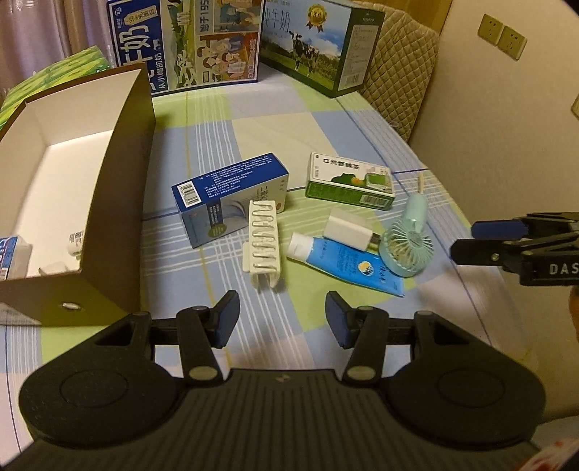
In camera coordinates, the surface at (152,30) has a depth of thirty-four centimetres.
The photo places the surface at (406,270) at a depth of twenty-eight centimetres.
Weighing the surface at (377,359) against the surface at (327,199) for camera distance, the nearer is the surface at (377,359).
